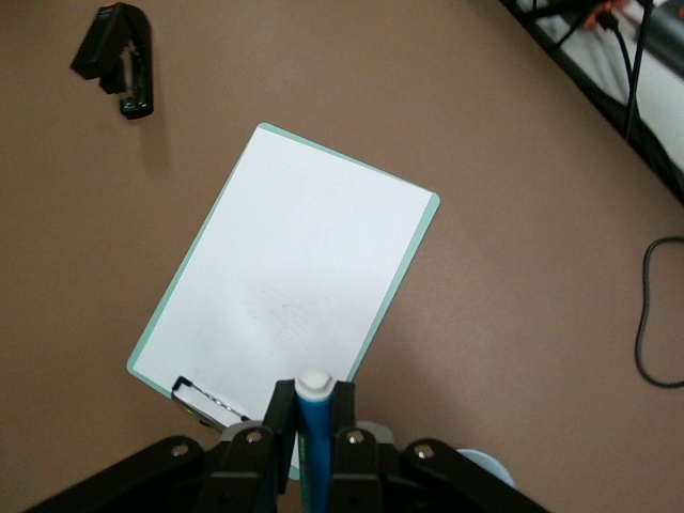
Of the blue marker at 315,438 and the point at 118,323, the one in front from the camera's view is the blue marker at 315,438.
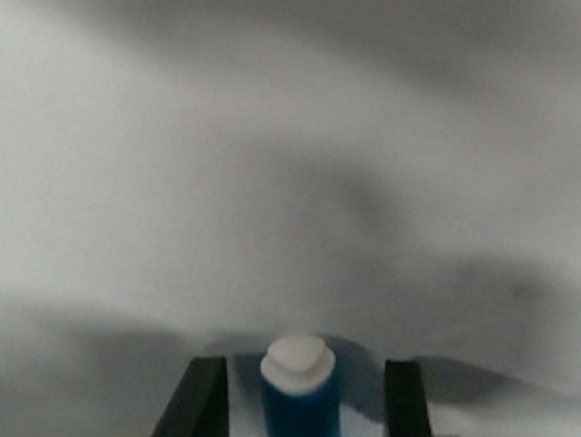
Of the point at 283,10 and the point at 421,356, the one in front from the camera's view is the point at 283,10.
